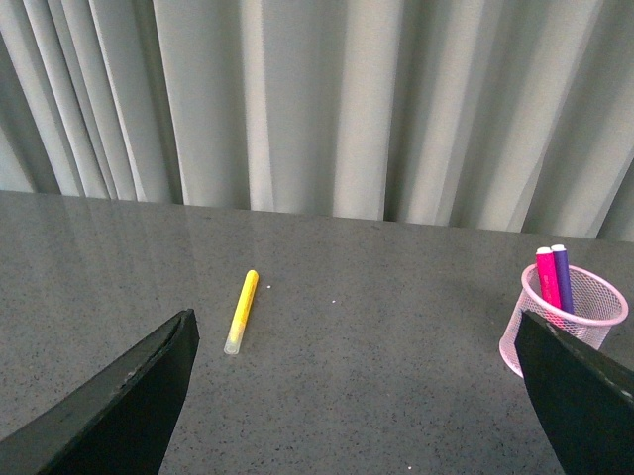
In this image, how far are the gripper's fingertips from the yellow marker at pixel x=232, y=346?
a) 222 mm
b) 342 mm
b) 342 mm
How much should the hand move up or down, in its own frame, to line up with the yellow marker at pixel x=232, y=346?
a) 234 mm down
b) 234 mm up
a) 234 mm down
